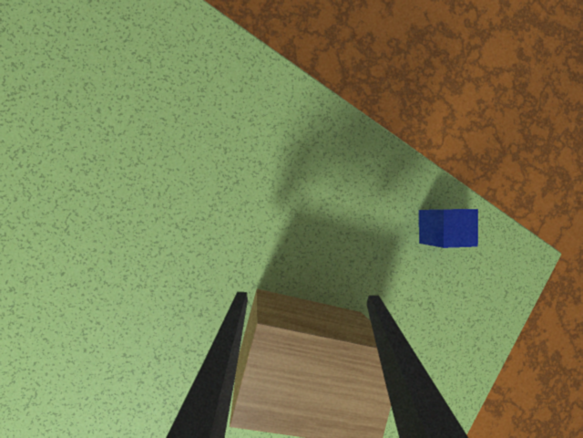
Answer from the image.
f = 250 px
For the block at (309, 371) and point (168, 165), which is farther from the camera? Point (168, 165) is the farther one.
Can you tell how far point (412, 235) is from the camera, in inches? It's about 7.6 in away.
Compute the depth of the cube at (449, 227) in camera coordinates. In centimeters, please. Depth: 16.8 cm.
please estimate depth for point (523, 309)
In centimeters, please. Approximately 20.8 cm.
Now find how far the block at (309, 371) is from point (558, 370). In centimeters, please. Approximately 168.5 cm.
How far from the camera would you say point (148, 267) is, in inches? 6.5 in, roughly.
